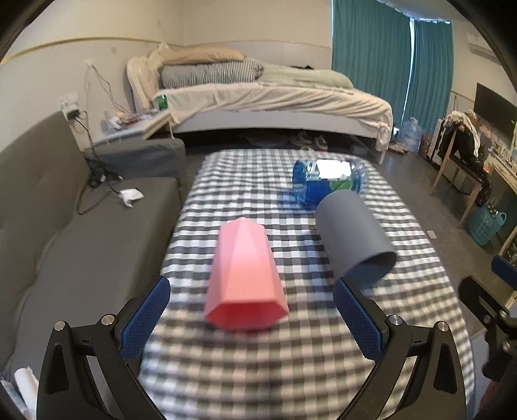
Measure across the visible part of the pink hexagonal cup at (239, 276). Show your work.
True size ~ 5.8 cm
Endpoints: (208, 286), (275, 266)
Apparent size = sqrt((275 - 208)**2 + (286 - 266)**2) = 70 px
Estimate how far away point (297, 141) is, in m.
1.654
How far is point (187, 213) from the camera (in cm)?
28.3
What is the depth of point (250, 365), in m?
0.140
